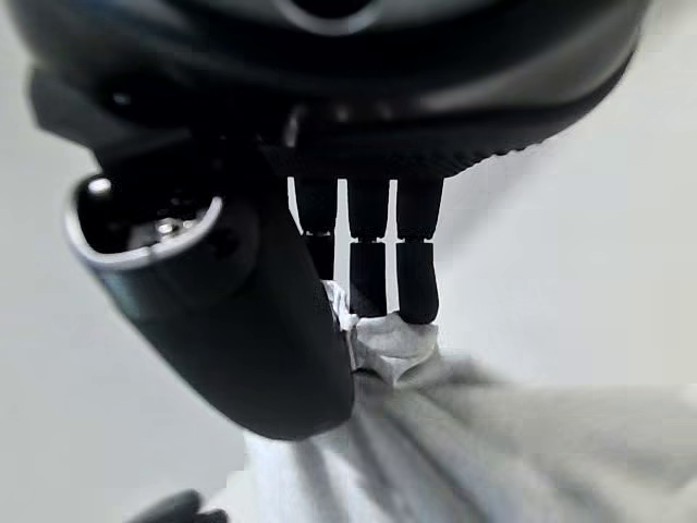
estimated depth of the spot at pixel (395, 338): 12.6 centimeters
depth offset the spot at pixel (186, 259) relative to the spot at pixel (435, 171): -3.3 centimeters
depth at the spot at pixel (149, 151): 4.8 centimeters
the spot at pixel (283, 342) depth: 6.3 centimeters
